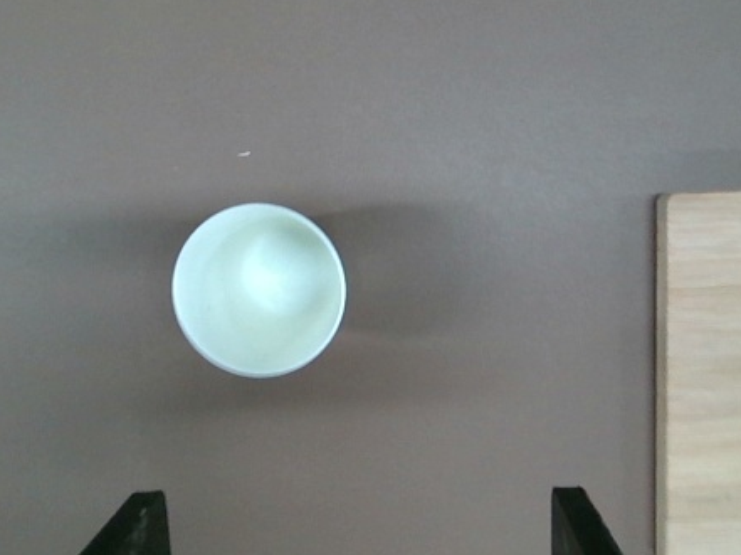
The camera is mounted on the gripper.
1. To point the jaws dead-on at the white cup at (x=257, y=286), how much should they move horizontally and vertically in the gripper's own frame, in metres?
0.067 left, 0.023 up
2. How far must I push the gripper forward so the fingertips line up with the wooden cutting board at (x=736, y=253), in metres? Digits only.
0.189
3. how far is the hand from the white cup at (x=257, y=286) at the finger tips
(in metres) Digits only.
0.215
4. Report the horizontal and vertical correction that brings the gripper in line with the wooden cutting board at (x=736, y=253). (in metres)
0.193 right, 0.044 up
